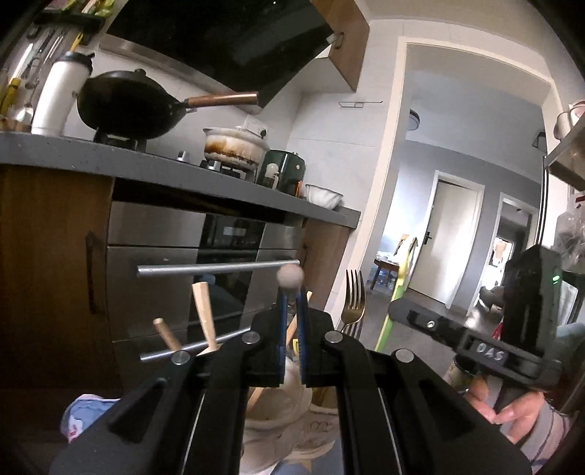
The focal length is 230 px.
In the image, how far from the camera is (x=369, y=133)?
105.4 cm

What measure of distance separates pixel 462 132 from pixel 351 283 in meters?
3.498

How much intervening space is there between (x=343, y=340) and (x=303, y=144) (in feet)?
4.502

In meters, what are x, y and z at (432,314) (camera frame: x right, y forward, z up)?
(0.111, 0.143, -0.057)

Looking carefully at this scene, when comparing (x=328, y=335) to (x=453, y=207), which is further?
(x=453, y=207)

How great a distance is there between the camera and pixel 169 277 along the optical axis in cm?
41.3

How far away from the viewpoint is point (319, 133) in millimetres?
1232

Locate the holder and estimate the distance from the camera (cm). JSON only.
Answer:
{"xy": [285, 420], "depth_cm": 10.2}

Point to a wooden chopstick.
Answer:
(290, 280)

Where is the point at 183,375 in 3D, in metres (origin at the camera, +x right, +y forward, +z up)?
(-0.034, 0.056, -0.043)

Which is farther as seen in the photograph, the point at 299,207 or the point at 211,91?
the point at 211,91

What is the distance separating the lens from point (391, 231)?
10.992 ft

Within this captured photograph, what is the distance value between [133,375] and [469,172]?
4.224m

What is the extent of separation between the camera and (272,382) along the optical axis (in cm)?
6.5

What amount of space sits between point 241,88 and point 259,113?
0.184 meters

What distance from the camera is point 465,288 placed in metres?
2.684

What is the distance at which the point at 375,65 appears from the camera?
100.1 cm

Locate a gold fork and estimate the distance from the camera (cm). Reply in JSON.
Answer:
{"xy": [355, 300], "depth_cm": 23.0}

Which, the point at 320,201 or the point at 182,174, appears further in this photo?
the point at 320,201

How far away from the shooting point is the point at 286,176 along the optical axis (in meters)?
1.149
